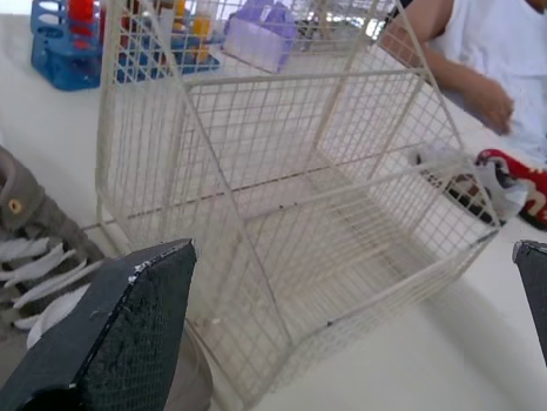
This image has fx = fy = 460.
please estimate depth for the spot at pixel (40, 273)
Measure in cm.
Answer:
27.9
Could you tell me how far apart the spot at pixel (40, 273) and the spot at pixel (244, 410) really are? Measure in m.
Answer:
0.155
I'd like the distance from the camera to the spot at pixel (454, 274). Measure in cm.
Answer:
43.9
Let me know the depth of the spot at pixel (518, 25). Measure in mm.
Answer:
1067
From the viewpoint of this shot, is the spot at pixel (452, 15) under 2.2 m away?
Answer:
Yes
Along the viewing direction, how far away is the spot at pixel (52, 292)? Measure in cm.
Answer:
27.7
